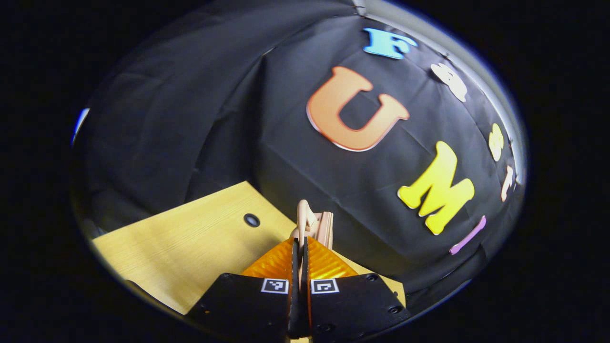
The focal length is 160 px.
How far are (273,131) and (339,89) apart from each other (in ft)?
0.850

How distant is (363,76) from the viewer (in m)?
0.374

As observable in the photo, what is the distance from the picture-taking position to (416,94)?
34.5 centimetres

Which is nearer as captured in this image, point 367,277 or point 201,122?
point 367,277

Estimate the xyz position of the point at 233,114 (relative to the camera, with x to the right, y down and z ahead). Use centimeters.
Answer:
(-23.7, -22.3, 42.8)

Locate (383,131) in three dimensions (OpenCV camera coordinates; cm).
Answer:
(23.8, -14.3, 39.6)

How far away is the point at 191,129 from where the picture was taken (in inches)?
14.07

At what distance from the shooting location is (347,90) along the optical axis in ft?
1.286

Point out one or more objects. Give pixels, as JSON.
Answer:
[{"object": "lid", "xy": [324, 223]}]

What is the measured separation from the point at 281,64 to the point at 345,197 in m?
0.544

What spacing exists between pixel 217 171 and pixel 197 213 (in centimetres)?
29.2

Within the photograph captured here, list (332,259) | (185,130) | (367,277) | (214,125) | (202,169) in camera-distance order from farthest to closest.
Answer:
1. (202,169)
2. (214,125)
3. (185,130)
4. (332,259)
5. (367,277)

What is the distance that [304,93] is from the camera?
1.353ft

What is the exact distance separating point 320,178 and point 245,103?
0.371 meters

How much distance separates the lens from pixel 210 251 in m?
0.223

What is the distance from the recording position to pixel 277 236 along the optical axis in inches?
15.52

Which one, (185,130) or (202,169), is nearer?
(185,130)

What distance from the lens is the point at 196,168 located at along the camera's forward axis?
47.7cm
